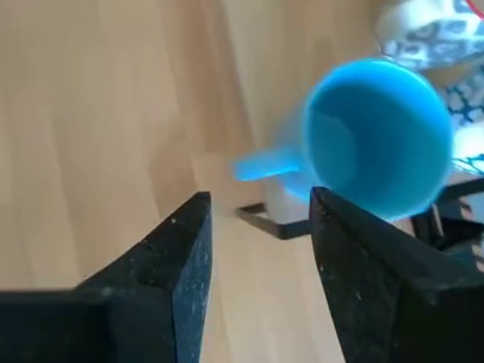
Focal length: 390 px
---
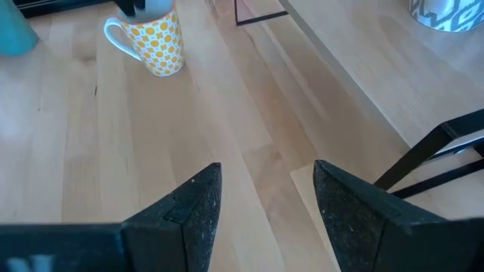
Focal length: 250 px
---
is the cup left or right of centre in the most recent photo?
left
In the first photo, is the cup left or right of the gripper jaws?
right
